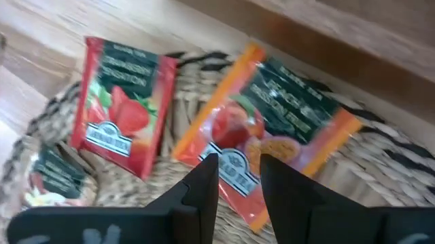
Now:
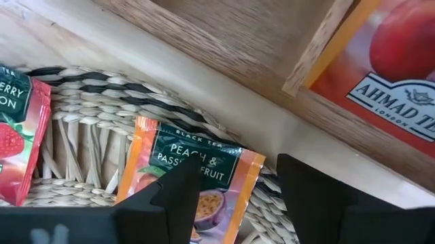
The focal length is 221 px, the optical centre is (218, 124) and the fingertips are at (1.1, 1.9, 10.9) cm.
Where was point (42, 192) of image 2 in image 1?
[160, 169]
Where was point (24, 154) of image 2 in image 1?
[149, 128]
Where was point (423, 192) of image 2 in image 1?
out of view
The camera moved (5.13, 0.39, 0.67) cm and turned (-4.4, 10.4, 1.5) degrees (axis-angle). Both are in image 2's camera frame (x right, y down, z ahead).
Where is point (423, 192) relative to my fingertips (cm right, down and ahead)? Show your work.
Match in image 1: out of view, so can't triangulate
Estimated depth ≈ 11.1 cm
Right of the camera = (x - centre x) * depth / focal length = (423 - 218) * 11.1 / 221 = 10.3 cm
Down from the camera = (y - centre y) * depth / focal length = (192 - 124) * 11.1 / 221 = 3.4 cm
From the fingertips = (right, down, depth) - fingertips = (10.3, 3.4, 11.1) - (1.1, 1.9, 10.9) = (9.2, 1.5, 0.2) cm
Between the fingers? no
